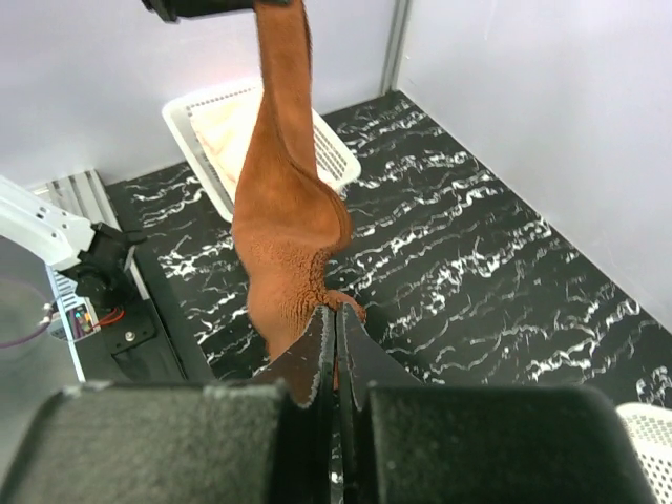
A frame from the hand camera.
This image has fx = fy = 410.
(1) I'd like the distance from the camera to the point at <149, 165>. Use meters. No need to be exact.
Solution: Maybe 0.89 m.
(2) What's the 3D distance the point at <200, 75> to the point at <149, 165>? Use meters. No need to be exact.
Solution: I'd say 0.23 m.
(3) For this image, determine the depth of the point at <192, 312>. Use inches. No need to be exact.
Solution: Estimated at 26 in.
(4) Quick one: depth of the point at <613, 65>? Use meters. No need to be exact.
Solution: Close to 0.62 m.
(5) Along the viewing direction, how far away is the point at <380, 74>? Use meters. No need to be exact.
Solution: Roughly 1.04 m.
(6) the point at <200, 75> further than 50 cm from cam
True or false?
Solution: true
